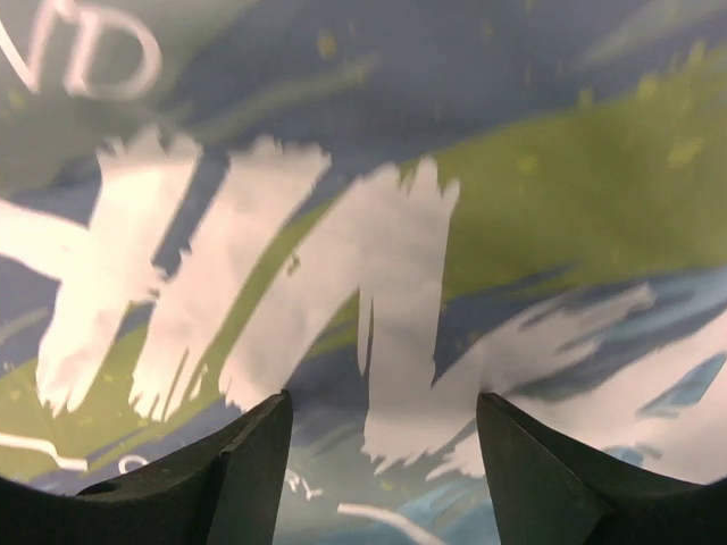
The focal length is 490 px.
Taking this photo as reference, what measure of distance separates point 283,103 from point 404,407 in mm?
91

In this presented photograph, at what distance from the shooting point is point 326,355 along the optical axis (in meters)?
0.139

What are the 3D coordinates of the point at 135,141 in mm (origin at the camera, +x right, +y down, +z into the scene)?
(-51, -29, 113)

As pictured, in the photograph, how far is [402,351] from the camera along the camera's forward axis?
0.135m

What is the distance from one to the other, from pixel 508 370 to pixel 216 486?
0.274ft

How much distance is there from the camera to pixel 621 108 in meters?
0.092

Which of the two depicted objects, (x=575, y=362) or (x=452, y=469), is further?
(x=452, y=469)

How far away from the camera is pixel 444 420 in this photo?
146 mm

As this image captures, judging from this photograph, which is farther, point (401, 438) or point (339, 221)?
point (401, 438)

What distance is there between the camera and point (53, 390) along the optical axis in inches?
6.33

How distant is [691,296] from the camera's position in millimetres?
112

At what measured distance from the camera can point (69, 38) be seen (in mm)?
102

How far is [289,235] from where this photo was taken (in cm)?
12.0

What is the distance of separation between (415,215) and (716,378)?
0.304 ft

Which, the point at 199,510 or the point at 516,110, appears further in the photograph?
the point at 516,110

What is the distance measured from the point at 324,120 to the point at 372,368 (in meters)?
0.070

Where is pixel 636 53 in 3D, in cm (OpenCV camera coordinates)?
(5.0, -4.0, 8.7)

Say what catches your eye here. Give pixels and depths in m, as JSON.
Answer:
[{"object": "printed lettering", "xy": [401, 261], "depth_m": 0.119}]
